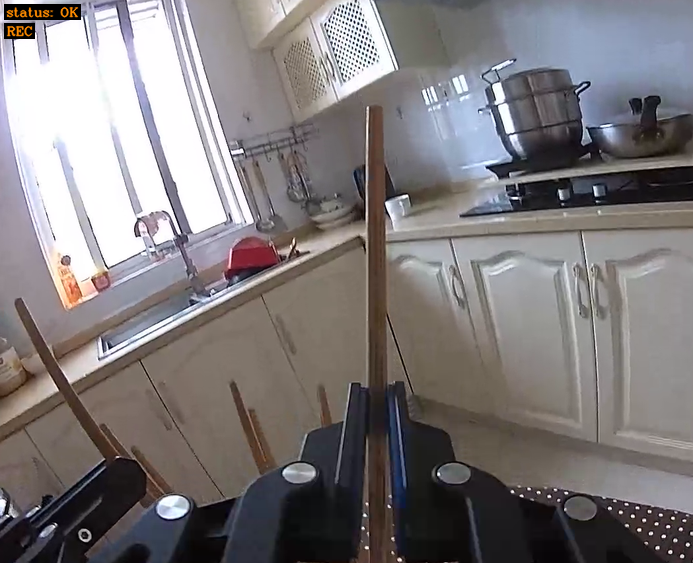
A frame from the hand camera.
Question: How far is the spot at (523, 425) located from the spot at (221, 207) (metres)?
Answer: 1.60

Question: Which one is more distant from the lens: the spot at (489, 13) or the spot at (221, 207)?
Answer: spot at (221, 207)

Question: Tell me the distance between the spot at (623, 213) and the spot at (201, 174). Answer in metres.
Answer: 1.72

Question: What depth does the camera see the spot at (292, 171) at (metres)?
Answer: 1.94

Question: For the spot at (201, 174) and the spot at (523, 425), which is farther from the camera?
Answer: spot at (201, 174)

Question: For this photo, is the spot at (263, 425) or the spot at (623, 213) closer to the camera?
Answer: spot at (623, 213)

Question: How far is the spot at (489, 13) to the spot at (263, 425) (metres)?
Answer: 1.70

